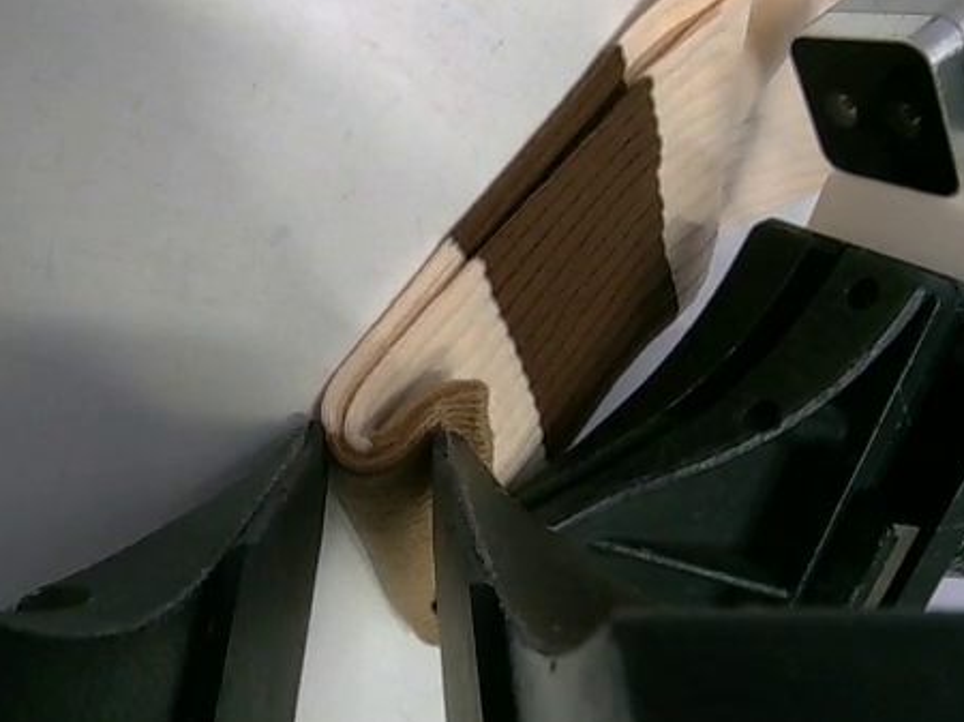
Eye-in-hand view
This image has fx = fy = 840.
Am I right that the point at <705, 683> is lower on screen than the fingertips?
Yes

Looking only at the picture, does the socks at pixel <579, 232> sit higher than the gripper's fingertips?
Yes

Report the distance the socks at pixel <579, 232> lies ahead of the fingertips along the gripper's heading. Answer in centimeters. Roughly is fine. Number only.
6

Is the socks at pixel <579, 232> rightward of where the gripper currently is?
Yes

